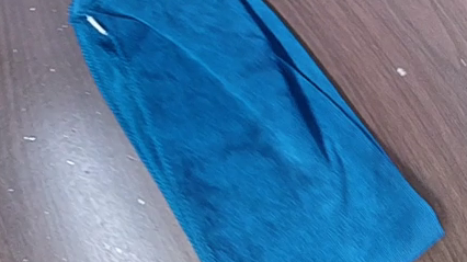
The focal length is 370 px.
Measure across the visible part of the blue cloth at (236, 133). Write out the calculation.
Physical size ≈ 14.1 cm
Opposite edges: (162, 192), (319, 69)
Size in pixels = √((319 - 162)² + (192 - 69)²) = 199 px
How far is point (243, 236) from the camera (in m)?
0.23
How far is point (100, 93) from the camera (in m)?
0.30
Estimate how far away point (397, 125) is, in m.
0.23
